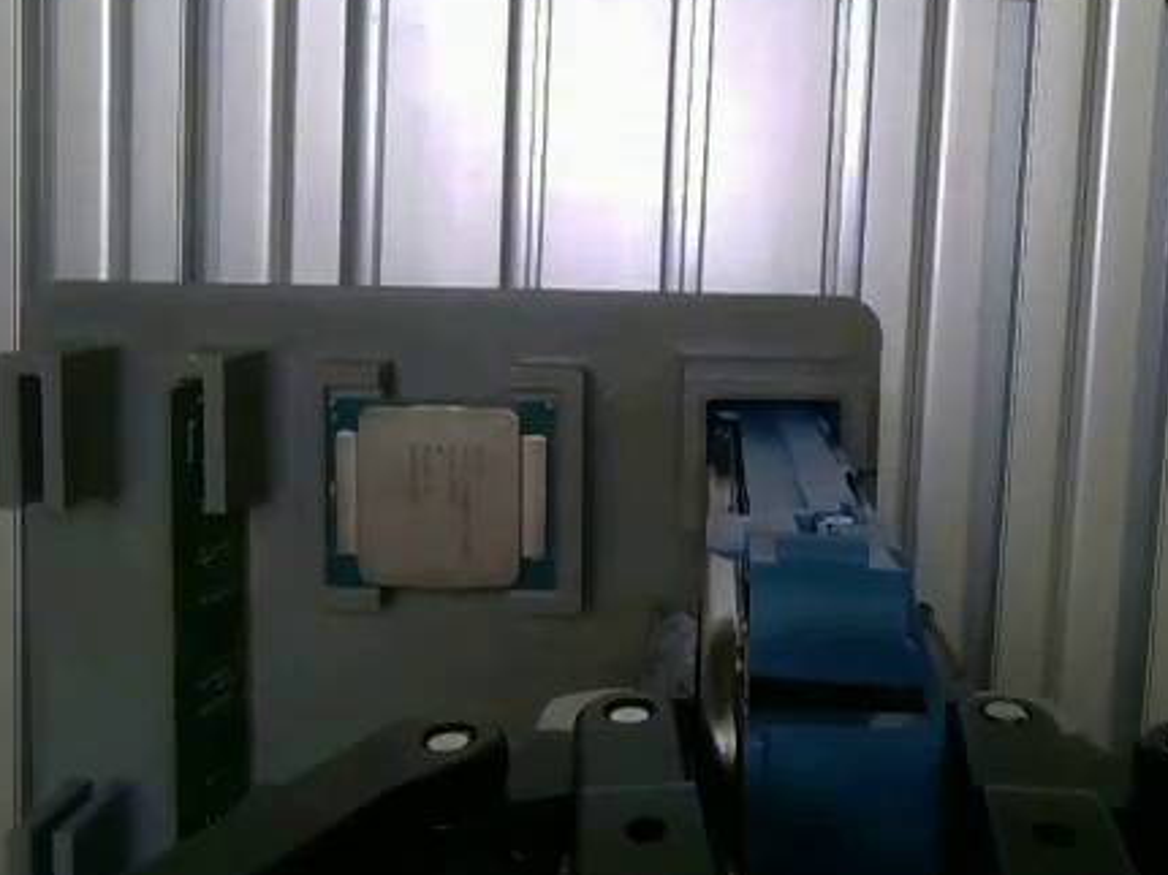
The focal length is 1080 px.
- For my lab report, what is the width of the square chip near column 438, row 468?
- approx. 3.7 cm
